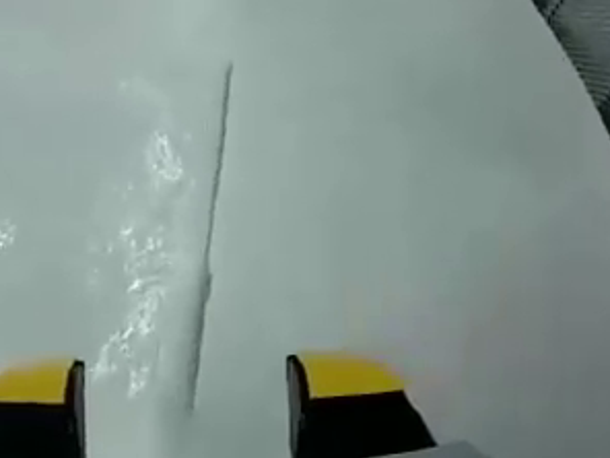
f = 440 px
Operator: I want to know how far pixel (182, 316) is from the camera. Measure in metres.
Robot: 0.169 metres.
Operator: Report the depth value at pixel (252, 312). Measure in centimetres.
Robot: 16.9 centimetres.
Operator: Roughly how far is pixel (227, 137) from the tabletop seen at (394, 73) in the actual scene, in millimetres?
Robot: 93 millimetres.
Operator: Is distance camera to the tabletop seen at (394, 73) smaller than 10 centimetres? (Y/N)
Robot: N.
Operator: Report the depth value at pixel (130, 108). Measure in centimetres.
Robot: 21.8 centimetres.
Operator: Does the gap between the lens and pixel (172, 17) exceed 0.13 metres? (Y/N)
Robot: Y.
